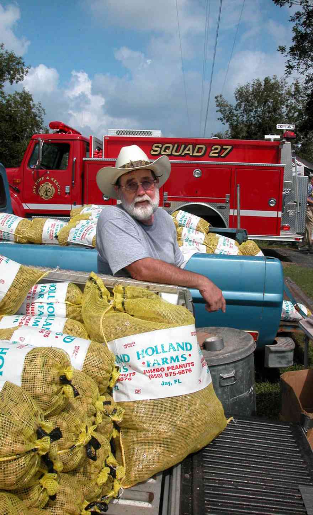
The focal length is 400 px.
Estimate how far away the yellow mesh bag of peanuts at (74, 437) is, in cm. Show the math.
Edge pixels: (66, 407), (81, 462)
Real size ≈ 18.9 cm
Size in pixels = √((81 - 66)² + (462 - 407)²) = 57 px
Depth = focal length × real size / size in pixels = 400 × 18.9 / 57 = 132.6 cm
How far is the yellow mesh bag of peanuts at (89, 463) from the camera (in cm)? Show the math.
Edge pixels: (108, 441), (82, 494)
Real size ≈ 20.7 cm
Size in pixels = √((108 - 82)² + (494 - 441)²) = 59 px
Depth = focal length × real size / size in pixels = 400 × 20.7 / 59 = 140.3 cm
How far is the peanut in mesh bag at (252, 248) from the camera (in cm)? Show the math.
Edge pixels: (238, 253), (263, 254)
Real size ≈ 29.8 cm
Size in pixels = √((263 - 238)² + (254 - 253)²) = 25 px
Depth = focal length × real size / size in pixels = 400 × 29.8 / 25 = 476.8 cm
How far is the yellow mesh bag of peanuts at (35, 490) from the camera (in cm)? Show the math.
Edge pixels: (20, 499), (57, 474)
Real size ≈ 13.5 cm
Size in pixels = √((57 - 20)² + (499 - 474)²) = 45 px
Depth = focal length × real size / size in pixels = 400 × 13.5 / 45 = 120.0 cm
